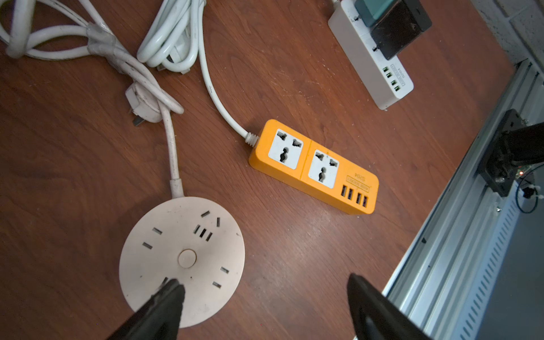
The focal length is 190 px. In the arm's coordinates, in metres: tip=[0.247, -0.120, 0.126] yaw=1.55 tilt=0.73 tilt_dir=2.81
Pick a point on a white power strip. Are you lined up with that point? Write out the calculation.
White power strip: at (370, 55)
Where the gripper would land if lowered straight down: (243, 252)
Error right in the picture ≈ 0.174 m
Error up in the picture ≈ 0.241 m
Picture right, in the arm's axes = (cos(yaw), sin(yaw)) = (cos(1.55), sin(1.55)) = (0.021, 1.000)
Picture up, in the arm's axes = (-sin(yaw), cos(yaw)) = (-1.000, 0.021)
Move = error right × picture right + error up × picture up = 0.174 × (0.021, 1.000) + 0.241 × (-1.000, 0.021) = (-0.237, 0.179) m
Target = tip + move = (0.247, -0.120) + (-0.237, 0.179) = (0.010, 0.059) m
Length of the move = √((-0.237)² + 0.179²) = 0.297 m
Lined up (within 0.02 m)? 0.297 ≥ 0.02, so no
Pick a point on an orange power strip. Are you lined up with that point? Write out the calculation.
Orange power strip: at (314, 166)
Where the gripper would land if lowered straight down: (243, 252)
Error right in the picture ≈ 0.075 m
Error up in the picture ≈ 0.082 m
Picture right, in the arm's axes = (cos(yaw), sin(yaw)) = (cos(1.55), sin(1.55)) = (0.021, 1.000)
Picture up, in the arm's axes = (-sin(yaw), cos(yaw)) = (-1.000, 0.021)
Move = error right × picture right + error up × picture up = 0.075 × (0.021, 1.000) + 0.082 × (-1.000, 0.021) = (-0.080, 0.077) m
Target = tip + move = (0.247, -0.120) + (-0.080, 0.077) = (0.167, -0.043) m
Length of the move = √((-0.080)² + 0.077²) = 0.111 m
Lined up (within 0.02 m)? 0.111 ≥ 0.02, so no
